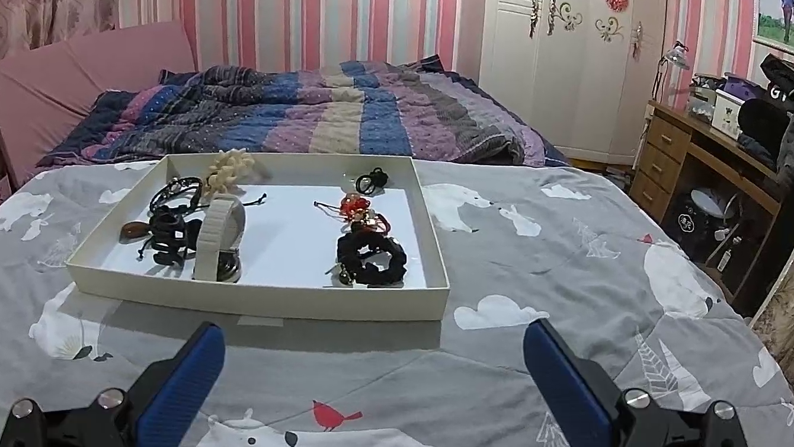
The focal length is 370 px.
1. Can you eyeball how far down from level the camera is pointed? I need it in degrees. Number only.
33
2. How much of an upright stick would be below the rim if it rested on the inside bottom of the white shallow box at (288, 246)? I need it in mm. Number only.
31
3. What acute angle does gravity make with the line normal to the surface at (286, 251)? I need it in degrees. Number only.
1
